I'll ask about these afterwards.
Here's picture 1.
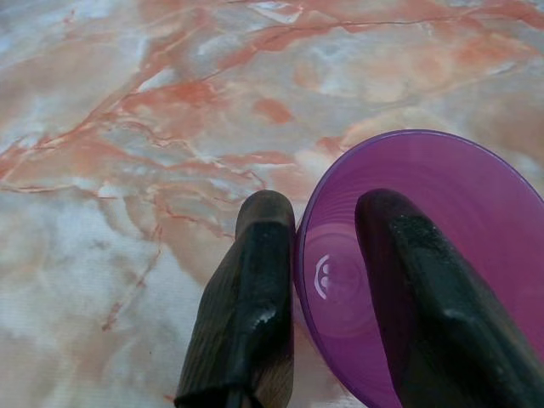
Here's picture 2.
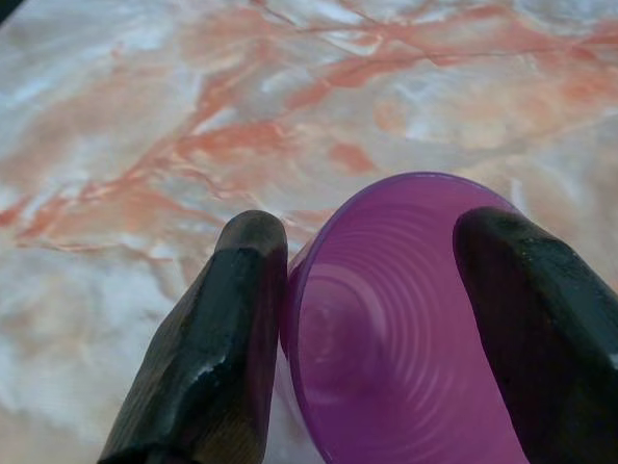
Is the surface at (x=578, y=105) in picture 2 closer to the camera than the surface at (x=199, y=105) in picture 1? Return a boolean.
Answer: false
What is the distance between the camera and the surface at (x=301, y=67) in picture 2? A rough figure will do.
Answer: about 285mm
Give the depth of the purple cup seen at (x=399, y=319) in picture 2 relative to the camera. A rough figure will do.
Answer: about 163mm
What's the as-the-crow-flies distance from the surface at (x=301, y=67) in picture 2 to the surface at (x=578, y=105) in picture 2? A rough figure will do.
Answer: about 188mm
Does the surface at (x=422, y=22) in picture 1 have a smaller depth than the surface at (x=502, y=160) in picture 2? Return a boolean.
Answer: false
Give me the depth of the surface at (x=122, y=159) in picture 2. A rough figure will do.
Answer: about 232mm
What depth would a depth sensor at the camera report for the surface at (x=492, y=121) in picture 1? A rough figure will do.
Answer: about 244mm
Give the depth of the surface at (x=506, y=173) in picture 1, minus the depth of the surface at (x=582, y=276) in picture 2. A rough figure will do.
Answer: 49mm
